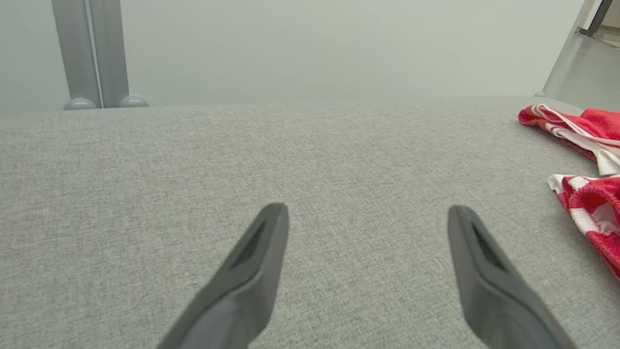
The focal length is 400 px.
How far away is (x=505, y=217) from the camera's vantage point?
246 millimetres

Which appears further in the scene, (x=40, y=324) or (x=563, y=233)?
(x=563, y=233)

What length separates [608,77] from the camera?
2.516 m

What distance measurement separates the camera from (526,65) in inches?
35.56

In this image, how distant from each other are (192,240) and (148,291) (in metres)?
0.033

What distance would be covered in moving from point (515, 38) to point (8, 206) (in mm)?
928

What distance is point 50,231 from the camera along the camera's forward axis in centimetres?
19.0

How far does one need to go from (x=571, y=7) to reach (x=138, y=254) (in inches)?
40.80

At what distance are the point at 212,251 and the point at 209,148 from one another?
9.9 cm

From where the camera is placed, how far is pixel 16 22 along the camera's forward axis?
513 mm

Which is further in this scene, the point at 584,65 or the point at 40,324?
the point at 584,65

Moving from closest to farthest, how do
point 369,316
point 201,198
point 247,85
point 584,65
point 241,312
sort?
point 241,312, point 369,316, point 201,198, point 247,85, point 584,65

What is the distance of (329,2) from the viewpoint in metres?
0.645

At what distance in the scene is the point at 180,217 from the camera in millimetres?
207

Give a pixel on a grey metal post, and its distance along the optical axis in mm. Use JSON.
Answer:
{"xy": [109, 15], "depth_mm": 546}

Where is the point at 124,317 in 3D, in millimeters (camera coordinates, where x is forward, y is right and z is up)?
(156, -70, -55)

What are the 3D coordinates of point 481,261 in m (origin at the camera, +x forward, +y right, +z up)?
(0.079, 0.036, -0.018)

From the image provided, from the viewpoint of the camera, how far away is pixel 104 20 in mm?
547
